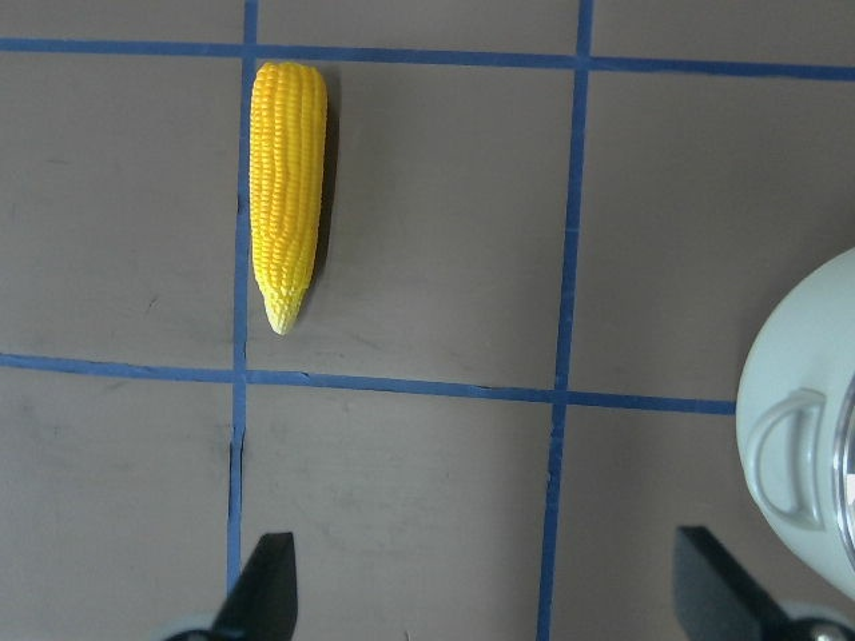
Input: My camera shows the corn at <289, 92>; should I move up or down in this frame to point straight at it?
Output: up
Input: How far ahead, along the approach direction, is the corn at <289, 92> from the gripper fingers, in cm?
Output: 26.4
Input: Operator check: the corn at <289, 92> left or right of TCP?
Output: left
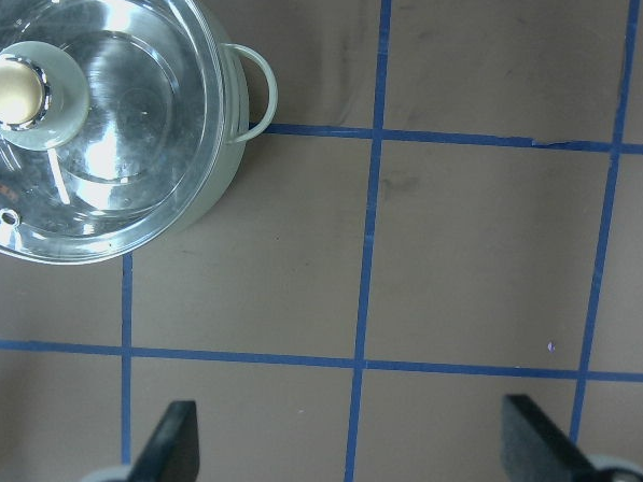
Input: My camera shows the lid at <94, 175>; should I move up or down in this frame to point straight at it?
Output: up
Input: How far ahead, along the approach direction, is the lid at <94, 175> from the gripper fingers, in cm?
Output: 24.1
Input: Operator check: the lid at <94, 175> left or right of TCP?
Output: left
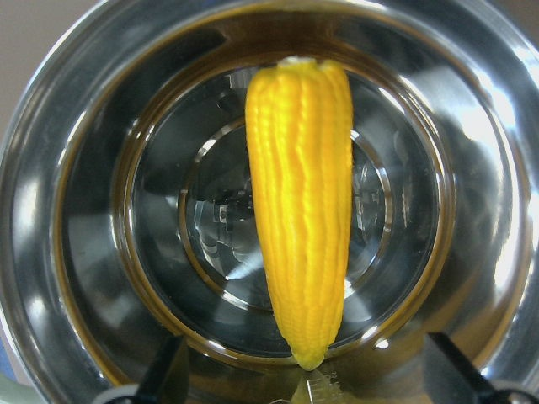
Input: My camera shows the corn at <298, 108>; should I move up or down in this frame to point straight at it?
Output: up
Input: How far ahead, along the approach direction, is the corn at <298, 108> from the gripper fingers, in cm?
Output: 2.0
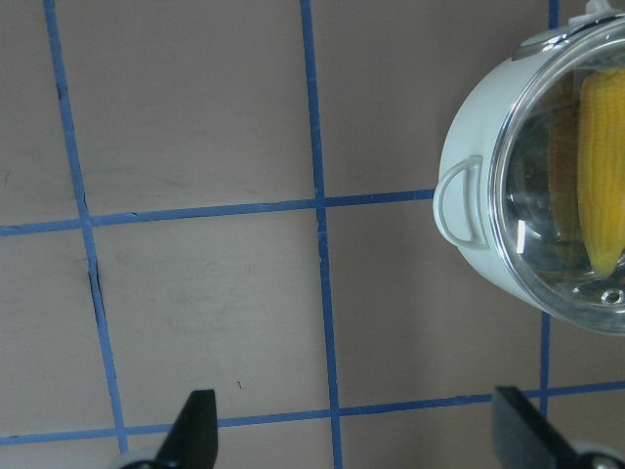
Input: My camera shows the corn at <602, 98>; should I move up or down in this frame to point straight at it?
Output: up
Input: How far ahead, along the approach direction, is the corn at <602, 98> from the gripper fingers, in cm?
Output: 22.5
